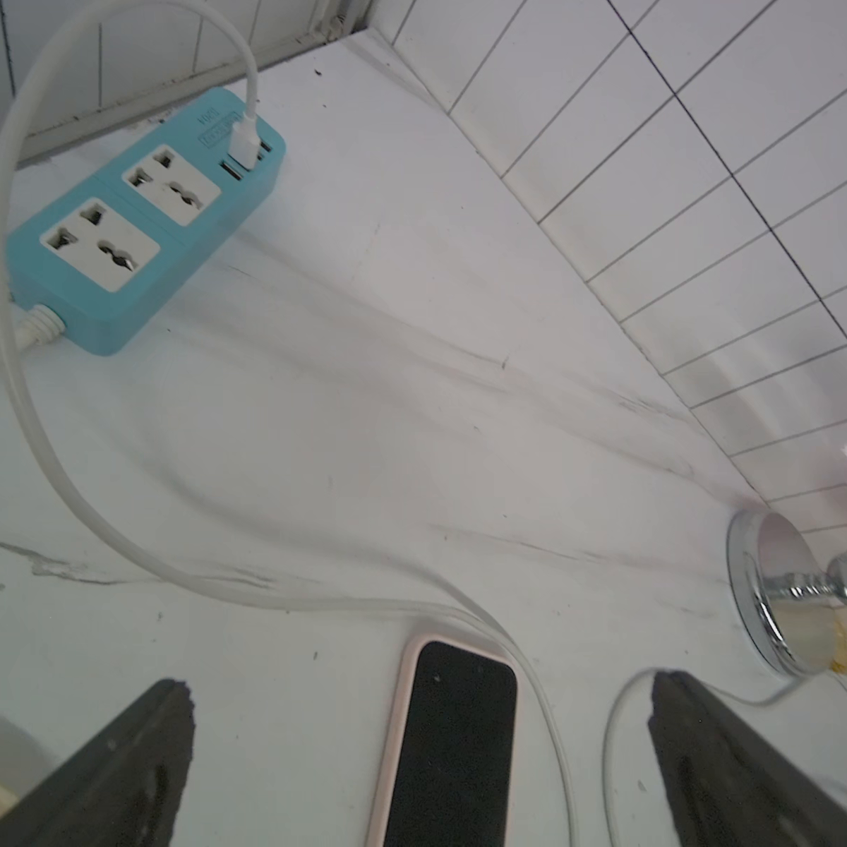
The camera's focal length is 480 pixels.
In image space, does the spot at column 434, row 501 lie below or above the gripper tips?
Above.

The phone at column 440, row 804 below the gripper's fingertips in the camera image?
Yes.

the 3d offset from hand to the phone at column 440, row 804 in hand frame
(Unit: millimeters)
Right: 19 millimetres; down: 168 millimetres; forward: 64 millimetres.

